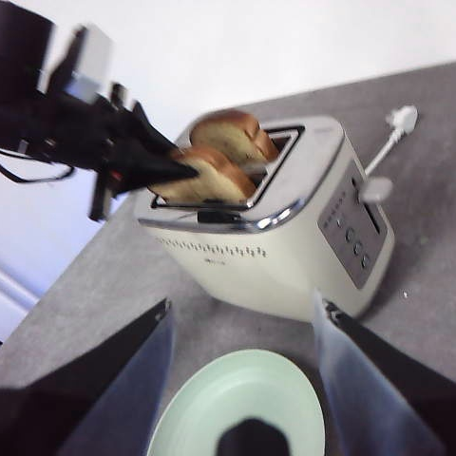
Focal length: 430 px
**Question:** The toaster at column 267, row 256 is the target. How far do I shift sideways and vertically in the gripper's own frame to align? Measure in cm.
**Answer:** You'd move 2.0 cm to the right and 9.4 cm down.

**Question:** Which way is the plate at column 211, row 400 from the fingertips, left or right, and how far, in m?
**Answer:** About 0.039 m to the left.

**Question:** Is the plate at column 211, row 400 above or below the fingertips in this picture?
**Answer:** In the picture, the plate at column 211, row 400 is below the fingertips.

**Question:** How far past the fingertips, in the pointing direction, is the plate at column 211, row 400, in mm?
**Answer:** The plate at column 211, row 400 is 272 mm ahead.

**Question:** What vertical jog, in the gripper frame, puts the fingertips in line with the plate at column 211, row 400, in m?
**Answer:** For the arm to point straight at the plate at column 211, row 400, its up/down shift in the gripper frame is 0.293 m down.

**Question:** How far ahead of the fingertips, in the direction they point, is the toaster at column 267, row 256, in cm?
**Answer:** Around 23.6 cm to go.

